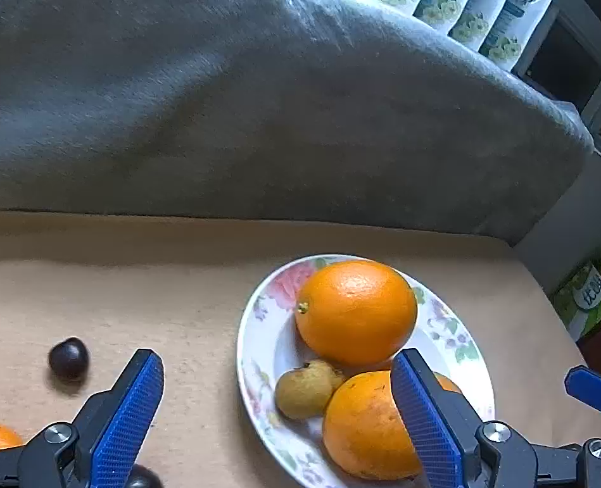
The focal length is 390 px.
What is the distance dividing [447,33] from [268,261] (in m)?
0.365

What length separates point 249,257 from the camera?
27.6 centimetres

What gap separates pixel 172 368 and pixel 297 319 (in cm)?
7.8

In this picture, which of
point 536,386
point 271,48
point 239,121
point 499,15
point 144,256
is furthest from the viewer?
point 499,15

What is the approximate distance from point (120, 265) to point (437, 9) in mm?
447

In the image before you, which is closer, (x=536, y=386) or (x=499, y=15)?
(x=536, y=386)

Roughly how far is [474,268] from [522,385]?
135 millimetres

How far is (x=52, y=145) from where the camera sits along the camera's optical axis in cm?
17.5

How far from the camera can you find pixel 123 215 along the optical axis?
0.234m

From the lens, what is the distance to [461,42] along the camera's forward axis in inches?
17.18

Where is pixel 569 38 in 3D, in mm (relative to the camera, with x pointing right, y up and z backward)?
(1091, 823, -1118)

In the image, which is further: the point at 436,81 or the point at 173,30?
the point at 436,81

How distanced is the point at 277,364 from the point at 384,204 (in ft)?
0.579

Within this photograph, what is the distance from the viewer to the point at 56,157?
0.591 feet

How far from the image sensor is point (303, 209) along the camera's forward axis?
0.979 feet

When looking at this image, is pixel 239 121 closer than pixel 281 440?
No

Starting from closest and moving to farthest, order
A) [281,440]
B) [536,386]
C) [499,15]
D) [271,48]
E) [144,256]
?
[281,440], [271,48], [144,256], [536,386], [499,15]

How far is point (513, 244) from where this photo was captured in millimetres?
470

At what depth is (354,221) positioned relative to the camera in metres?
0.333

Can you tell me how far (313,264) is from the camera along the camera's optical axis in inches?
10.39

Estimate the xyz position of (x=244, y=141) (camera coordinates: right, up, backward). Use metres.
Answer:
(-0.033, 0.062, -0.226)

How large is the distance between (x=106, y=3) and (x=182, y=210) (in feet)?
0.464

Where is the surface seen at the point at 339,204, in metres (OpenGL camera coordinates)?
(0.031, 0.031, -0.310)
